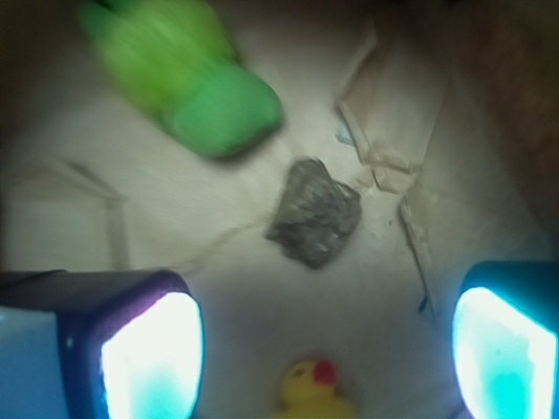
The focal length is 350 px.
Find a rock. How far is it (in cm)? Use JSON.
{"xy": [313, 213], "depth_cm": 12.9}
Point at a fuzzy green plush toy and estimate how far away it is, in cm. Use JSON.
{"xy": [184, 73], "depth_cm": 10.9}
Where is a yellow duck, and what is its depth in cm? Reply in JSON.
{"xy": [312, 391], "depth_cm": 12.0}
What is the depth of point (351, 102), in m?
0.141
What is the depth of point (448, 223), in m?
0.144
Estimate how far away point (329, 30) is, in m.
0.147
